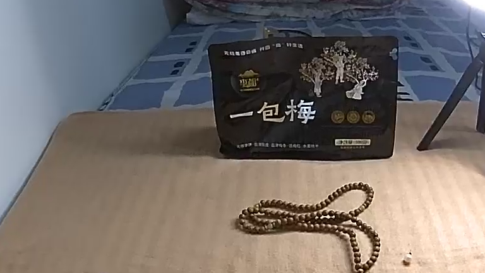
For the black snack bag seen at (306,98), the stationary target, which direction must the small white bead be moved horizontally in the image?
left

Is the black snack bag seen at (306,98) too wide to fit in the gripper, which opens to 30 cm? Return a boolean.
false

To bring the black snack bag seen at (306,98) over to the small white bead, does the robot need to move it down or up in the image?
down

